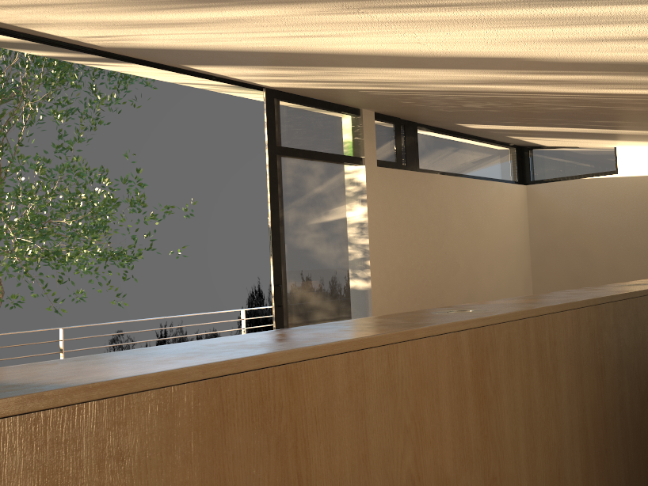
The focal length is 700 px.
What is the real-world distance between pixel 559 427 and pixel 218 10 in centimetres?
228

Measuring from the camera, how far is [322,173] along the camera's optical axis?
18.7 feet

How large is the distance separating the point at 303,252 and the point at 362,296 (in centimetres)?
78

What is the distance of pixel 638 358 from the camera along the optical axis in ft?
7.16

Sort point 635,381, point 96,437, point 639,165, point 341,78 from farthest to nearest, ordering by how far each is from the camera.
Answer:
1. point 639,165
2. point 341,78
3. point 635,381
4. point 96,437

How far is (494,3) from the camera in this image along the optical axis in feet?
8.50

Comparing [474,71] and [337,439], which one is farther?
[474,71]

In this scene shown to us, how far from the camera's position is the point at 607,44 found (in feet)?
9.98

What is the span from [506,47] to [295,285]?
272 centimetres

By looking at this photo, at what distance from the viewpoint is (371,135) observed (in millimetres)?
6137

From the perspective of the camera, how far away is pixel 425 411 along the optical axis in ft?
4.37

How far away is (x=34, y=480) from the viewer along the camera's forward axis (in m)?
0.81

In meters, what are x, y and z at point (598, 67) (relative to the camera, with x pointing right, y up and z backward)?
(1.43, 0.92, -3.54)

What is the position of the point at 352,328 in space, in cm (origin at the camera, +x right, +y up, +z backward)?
(6, -17, -140)

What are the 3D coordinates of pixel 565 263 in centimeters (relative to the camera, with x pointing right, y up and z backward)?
(278, -24, -786)

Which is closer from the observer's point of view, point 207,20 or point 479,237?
point 207,20

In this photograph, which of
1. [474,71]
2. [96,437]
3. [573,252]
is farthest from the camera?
[573,252]

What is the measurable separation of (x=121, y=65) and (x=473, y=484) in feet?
13.9

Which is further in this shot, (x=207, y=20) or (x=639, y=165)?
(x=639, y=165)

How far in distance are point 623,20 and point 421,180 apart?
4.03m

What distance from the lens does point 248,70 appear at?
4.59m

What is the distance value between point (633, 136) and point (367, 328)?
587 cm

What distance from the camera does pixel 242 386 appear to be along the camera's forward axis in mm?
1021
